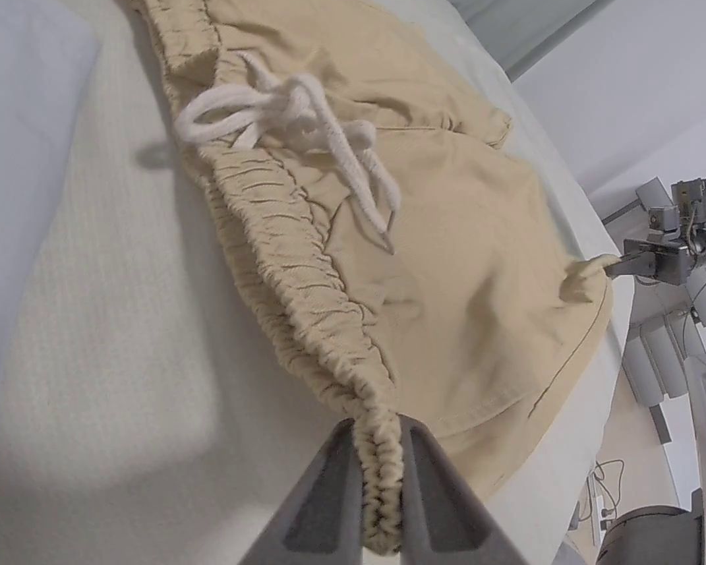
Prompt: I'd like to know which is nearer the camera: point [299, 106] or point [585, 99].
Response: It looks like point [299, 106] is nearer.

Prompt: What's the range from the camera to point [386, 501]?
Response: Close to 0.07 m.

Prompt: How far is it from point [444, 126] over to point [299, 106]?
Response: approx 0.18 m

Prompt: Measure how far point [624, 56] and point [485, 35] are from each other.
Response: Around 0.89 m, point to point.

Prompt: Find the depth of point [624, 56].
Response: It's roughly 1.36 m from the lens.

